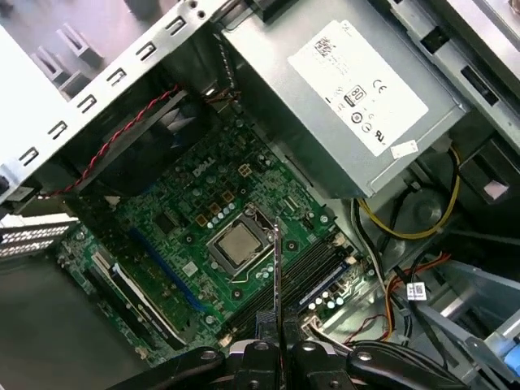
<question>If you measured the CPU socket with a tape, what would you get along its longest side? Measure in m. Just the number.</question>
<answer>0.065</answer>
<question>Quick check: the CPU socket wider than 0.02 m?</question>
<answer>Yep</answer>
<question>Depth to the CPU socket, please. Measure in m. Just the number.</question>
<answer>0.327</answer>
